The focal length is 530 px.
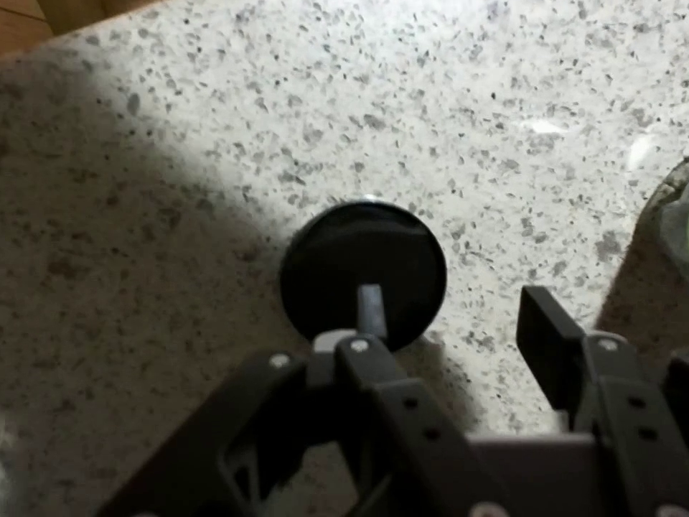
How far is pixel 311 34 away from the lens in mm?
223

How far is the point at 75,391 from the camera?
263mm

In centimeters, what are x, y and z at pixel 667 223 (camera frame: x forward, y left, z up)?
(24.9, -15.4, 1.7)

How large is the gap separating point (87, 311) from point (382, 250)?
142 millimetres

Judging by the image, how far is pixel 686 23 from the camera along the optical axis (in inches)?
9.26

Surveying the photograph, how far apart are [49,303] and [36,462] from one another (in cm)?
9.0

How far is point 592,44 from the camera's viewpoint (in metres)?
0.235

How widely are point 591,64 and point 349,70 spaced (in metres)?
0.110

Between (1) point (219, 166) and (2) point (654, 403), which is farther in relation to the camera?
(1) point (219, 166)

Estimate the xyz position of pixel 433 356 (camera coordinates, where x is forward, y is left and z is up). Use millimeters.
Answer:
(276, -47, -51)

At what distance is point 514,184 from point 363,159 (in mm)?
74

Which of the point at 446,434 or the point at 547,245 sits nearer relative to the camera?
the point at 446,434

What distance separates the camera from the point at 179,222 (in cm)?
24.2

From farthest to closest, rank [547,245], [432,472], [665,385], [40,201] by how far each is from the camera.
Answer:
[547,245] → [40,201] → [665,385] → [432,472]

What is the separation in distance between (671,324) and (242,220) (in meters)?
0.234

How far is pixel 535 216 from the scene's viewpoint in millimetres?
258

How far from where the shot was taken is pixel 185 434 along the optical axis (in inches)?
3.75

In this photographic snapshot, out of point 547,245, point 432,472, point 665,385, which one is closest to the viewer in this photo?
point 432,472

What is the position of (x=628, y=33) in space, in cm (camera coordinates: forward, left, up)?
(23.5, -12.8, 10.1)

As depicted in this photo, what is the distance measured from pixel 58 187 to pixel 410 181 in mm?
156

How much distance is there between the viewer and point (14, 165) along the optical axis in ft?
0.747

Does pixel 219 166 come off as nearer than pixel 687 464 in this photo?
No

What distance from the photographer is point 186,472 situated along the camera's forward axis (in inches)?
3.39
